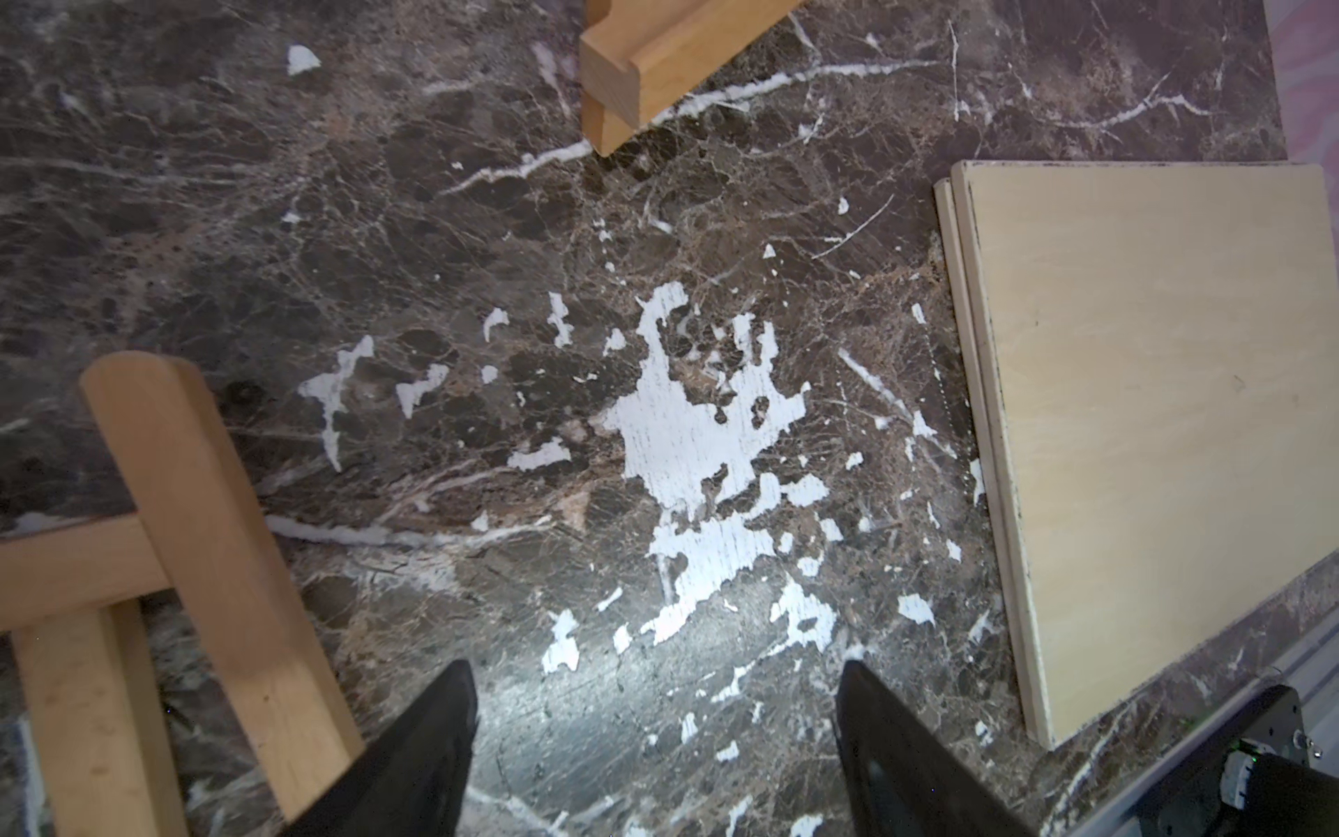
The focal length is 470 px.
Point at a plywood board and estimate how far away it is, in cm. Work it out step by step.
Position in the image: (1146, 405)
Opposite edges: (1125, 162), (1206, 640)
Span in pixels = sqrt((1206 - 1125)^2 + (640 - 162)^2) = 485 px
Real span: about 31.2 cm
Distance = focal length * real span / span in pixels = 470 * 31.2 / 485 = 30.2 cm
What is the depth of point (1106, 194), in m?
0.292
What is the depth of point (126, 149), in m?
0.143
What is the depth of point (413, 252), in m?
0.169
